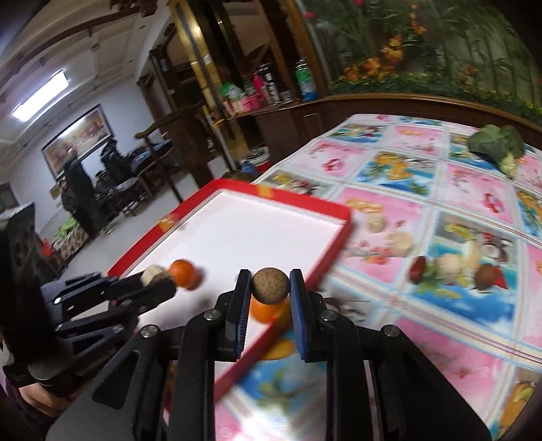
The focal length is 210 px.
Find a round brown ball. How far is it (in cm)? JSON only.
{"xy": [270, 282], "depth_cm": 10.7}
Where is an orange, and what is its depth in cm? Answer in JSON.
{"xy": [183, 271], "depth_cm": 20.7}
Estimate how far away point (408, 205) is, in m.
0.220
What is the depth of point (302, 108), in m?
1.282
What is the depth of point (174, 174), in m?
3.821
